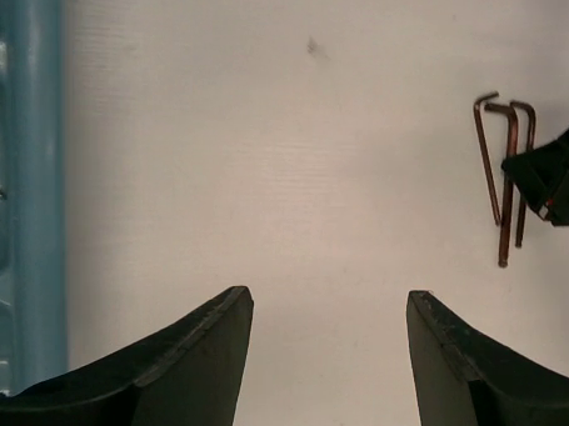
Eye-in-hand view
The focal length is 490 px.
Poking the thin brown rod located at (518, 104) so it moves away from the image's vertical centre line: left or right side?
A: left
B: right
A

Which way, right or left, should a helper shove the thin brown rod located at (518, 104), as seen by the camera, so the gap between it and the gripper shrinks?
A: right
B: left
B

